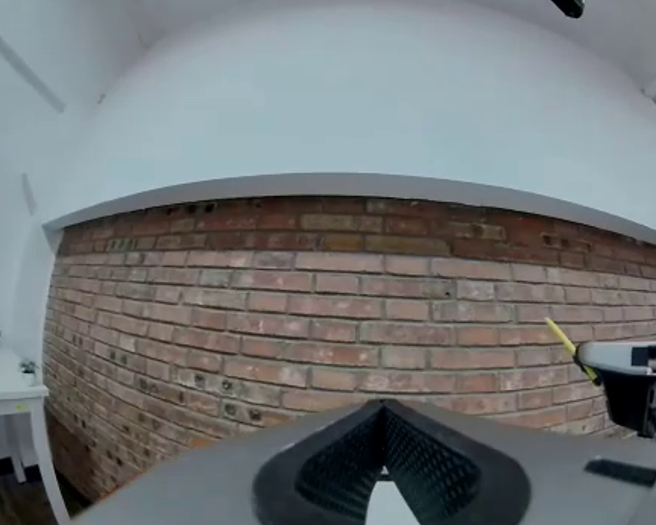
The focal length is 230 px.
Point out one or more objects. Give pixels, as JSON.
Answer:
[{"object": "knife", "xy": [562, 339]}]

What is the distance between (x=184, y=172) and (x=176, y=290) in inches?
13.84

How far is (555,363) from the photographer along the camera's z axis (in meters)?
0.391

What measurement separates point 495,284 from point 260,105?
869 mm

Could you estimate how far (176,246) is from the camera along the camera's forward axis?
733 mm

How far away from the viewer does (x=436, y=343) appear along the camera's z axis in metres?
0.487

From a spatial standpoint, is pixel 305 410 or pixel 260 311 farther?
pixel 260 311

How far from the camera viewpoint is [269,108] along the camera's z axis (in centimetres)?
64.1

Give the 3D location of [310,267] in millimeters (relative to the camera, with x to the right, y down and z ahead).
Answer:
(-46, 14, 611)

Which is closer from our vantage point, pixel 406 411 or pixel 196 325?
pixel 406 411

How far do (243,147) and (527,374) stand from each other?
38.21 inches

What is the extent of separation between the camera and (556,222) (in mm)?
504

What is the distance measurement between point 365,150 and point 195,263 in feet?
1.938

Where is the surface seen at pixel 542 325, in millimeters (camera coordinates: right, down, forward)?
(569, 164, 433)

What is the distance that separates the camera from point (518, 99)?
0.510 m

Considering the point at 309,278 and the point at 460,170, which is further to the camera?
the point at 309,278

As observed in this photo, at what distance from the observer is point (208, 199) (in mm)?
696

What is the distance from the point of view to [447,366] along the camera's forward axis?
464 millimetres
